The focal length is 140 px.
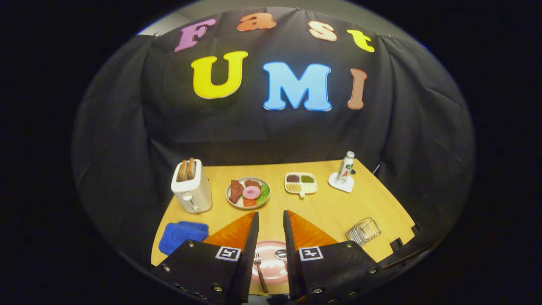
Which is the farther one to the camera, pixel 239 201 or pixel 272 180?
pixel 272 180

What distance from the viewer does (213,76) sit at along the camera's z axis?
1.741 feet

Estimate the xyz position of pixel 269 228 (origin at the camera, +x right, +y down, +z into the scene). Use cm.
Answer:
(-2.3, 30.6, 46.4)

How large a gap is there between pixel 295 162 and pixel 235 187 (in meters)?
0.444

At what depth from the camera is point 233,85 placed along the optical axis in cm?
57.3

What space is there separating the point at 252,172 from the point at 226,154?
0.194 meters

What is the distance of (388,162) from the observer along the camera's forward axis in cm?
82.3

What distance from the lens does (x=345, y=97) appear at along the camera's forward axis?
2.173 ft

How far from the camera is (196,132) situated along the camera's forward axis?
2.209 ft

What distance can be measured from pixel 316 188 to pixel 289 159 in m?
0.295

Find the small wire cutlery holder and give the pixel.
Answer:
[363,231]

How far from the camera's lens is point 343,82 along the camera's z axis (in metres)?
0.610

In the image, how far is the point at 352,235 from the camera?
383 mm

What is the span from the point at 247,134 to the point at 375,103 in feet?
2.861

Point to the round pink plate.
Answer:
[271,265]

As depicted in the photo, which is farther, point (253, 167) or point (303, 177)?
point (253, 167)

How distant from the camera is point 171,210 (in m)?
0.474

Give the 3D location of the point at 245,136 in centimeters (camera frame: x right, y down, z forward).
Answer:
(-16.0, -13.7, 73.6)

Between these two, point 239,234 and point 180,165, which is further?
point 180,165
